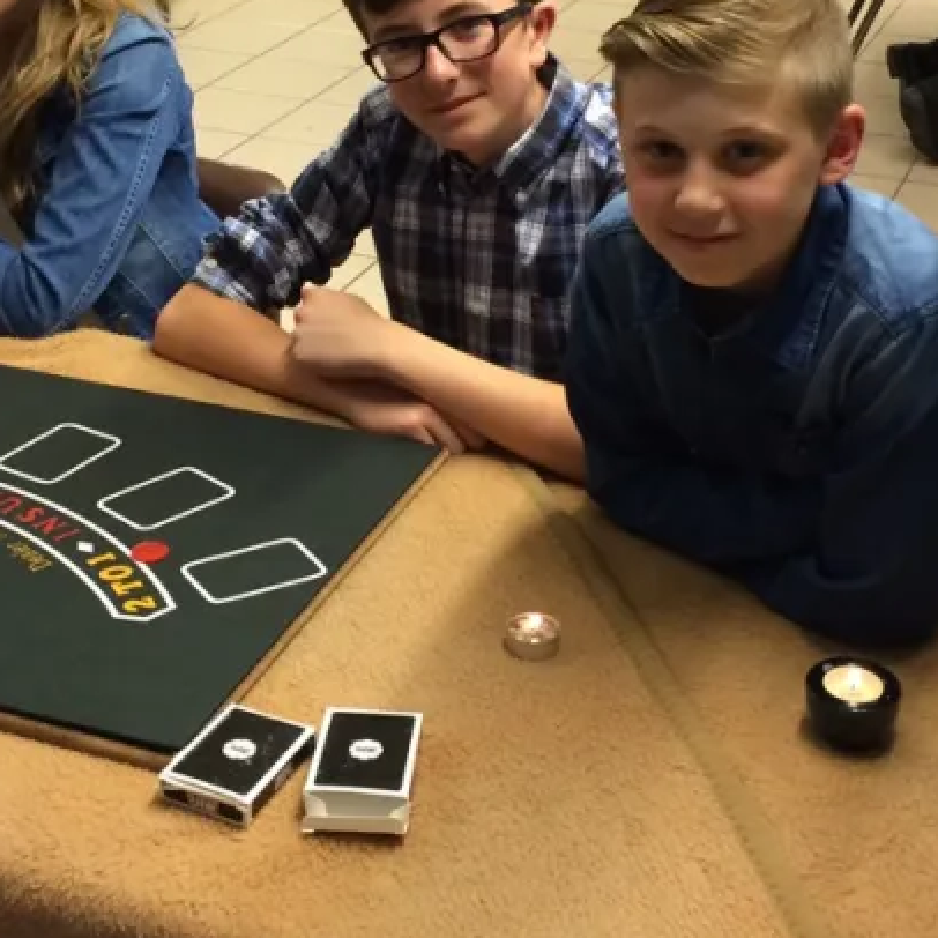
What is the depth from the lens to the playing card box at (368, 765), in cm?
114.9
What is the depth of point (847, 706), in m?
1.190
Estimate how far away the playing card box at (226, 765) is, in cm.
117.3
